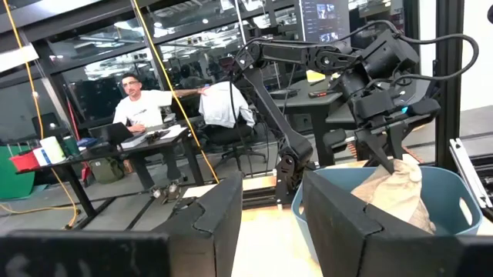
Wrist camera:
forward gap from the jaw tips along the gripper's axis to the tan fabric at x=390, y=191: 0.25 m.
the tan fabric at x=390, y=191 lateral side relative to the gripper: Right.
